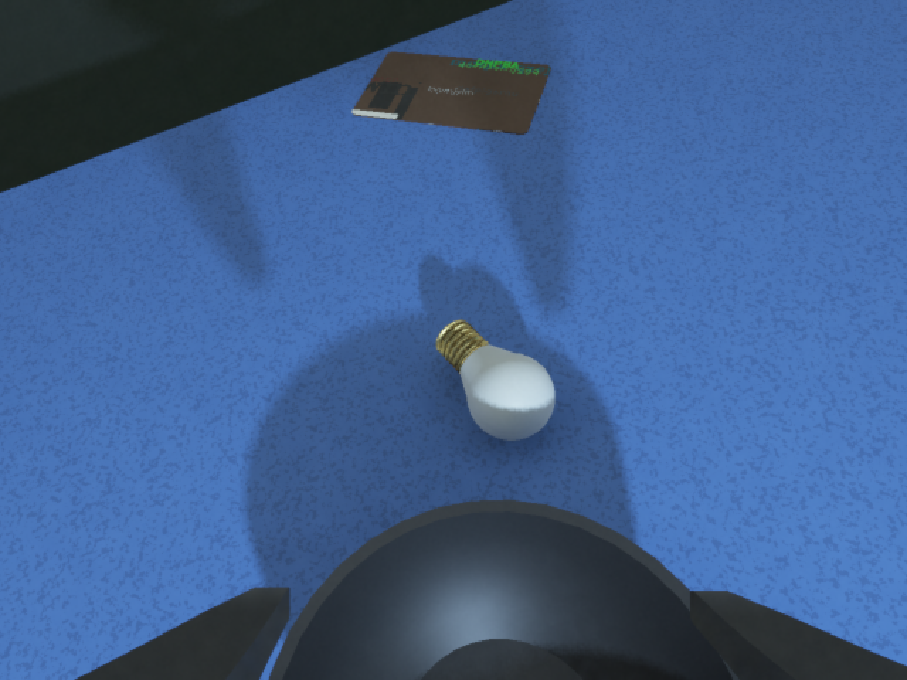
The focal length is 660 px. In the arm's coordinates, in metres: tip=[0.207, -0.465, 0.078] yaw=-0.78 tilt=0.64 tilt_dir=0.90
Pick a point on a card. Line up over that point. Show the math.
Card: pixel (455, 92)
Spot straight below the gripper: (493, 654)
Error right in the picture ≈ -0.004 m
Error up in the picture ≈ 0.249 m
Picture right, in the arm's axes = (cos(yaw), sin(yaw)) = (cos(-0.78), sin(-0.78)) = (0.711, -0.703)
Picture up, in the arm's axes = (-sin(yaw), cos(yaw)) = (0.703, 0.711)
Move = error right · picture right + error up · picture up = -0.004 · (0.711, -0.703) + 0.249 · (0.703, 0.711) = (0.172, 0.180) m
Target = tip + move = (0.207, -0.465) + (0.172, 0.180) = (0.379, -0.285) m
Length of the move = √(0.172² + 0.180²) = 0.249 m
Lined up before the move (within 0.02 m)? 0.249 ≥ 0.02, so no
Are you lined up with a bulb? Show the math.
Bulb: pixel (498, 383)
Spot straight below the gripper: (493, 654)
Error right in the picture ≈ 0.005 m
Error up in the picture ≈ 0.068 m
Picture right, in the arm's axes = (cos(yaw), sin(yaw)) = (cos(-0.78), sin(-0.78)) = (0.711, -0.703)
Picture up, in the arm's axes = (-sin(yaw), cos(yaw)) = (0.703, 0.711)
Move = error right · picture right + error up · picture up = 0.005 · (0.711, -0.703) + 0.068 · (0.703, 0.711) = (0.051, 0.045) m
Target = tip + move = (0.207, -0.465) + (0.051, 0.045) = (0.258, -0.420) m
Length of the move = √(0.051² + 0.045²) = 0.068 m
Lined up (within 0.02 m)? 0.068 ≥ 0.02, so no
